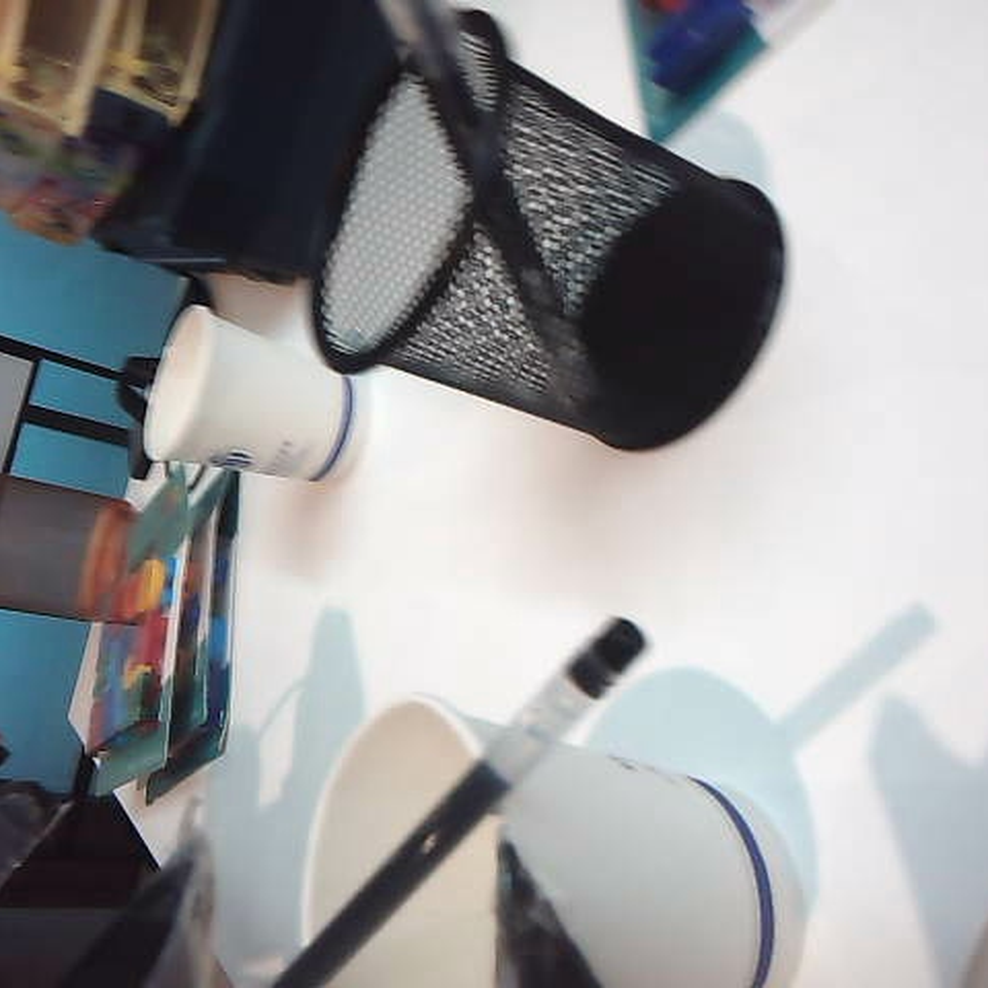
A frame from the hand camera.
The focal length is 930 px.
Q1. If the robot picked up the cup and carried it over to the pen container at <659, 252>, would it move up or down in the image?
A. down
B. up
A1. B

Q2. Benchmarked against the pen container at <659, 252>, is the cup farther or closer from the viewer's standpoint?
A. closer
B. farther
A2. B

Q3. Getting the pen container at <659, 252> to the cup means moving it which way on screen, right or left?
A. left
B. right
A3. A

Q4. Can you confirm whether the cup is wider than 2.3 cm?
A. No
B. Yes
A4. B

